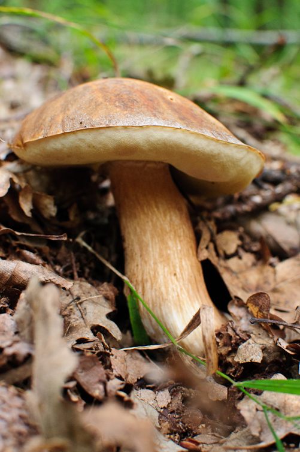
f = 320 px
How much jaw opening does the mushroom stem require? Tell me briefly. 3.5 cm wide.
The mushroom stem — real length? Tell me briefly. 9.6 cm end to end.
